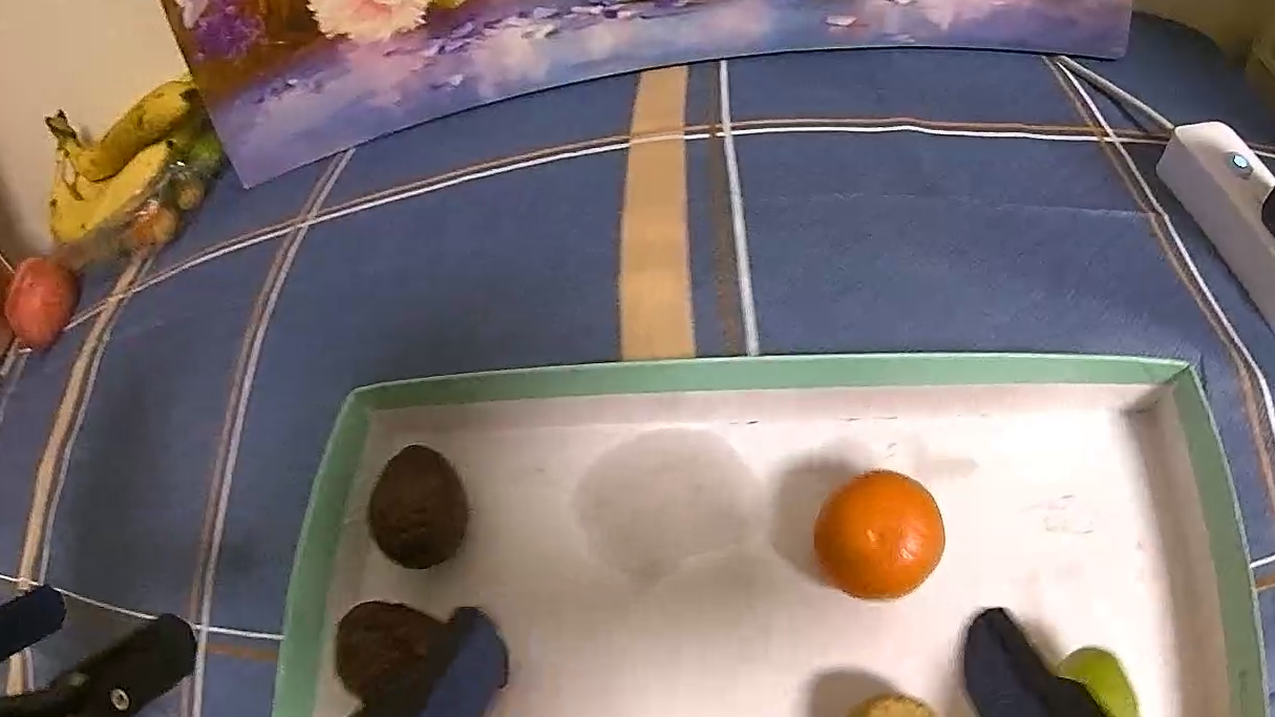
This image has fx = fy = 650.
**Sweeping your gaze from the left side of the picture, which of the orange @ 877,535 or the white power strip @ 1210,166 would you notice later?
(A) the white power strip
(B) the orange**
A

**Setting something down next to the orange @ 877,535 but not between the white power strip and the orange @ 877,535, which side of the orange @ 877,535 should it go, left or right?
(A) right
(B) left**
B

